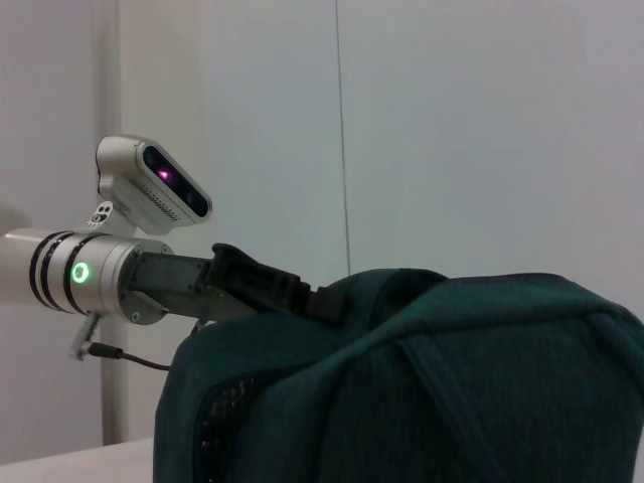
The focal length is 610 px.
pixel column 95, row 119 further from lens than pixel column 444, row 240 Yep
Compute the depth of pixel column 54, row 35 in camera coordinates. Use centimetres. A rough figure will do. 132
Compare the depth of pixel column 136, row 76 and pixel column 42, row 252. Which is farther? pixel column 136, row 76
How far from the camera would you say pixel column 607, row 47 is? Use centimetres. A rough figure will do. 53
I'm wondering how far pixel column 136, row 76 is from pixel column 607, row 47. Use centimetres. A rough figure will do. 101
